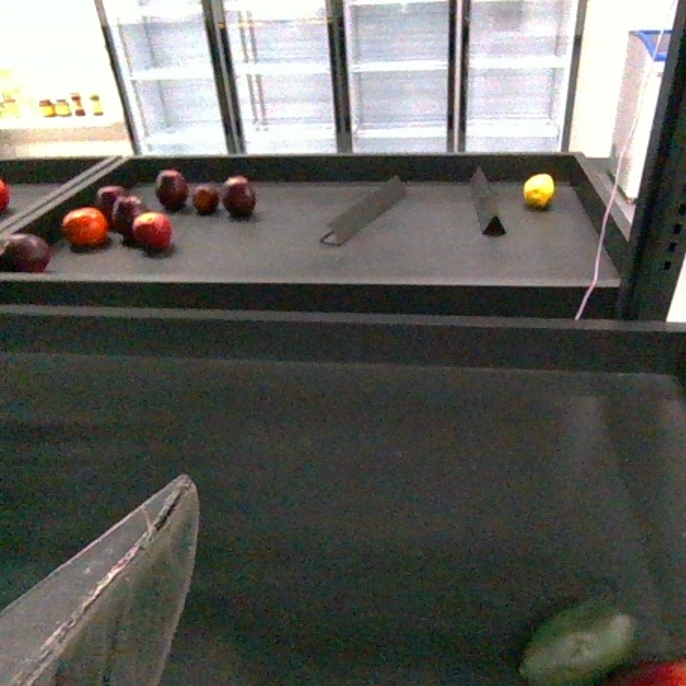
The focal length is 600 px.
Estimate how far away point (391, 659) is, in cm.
49.7
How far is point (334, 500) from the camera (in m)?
0.651
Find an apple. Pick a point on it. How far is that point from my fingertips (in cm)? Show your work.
Where the fingertips would meet: pixel (441, 503), depth ≈ 10.0 cm
Apple: pixel (238, 199), depth ≈ 133.9 cm
Ahead = object depth − fingertip depth = 133.9 − 10.0 = 123.9 cm
Right of the fingertips ≈ -35.7 cm
Down from the fingertips ≈ -40.2 cm
Distance = √(ahead² + right² + down²) = √(123.9² + (-35.7)² + (-40.2)²) = 135.1 cm
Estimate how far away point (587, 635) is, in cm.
46.9
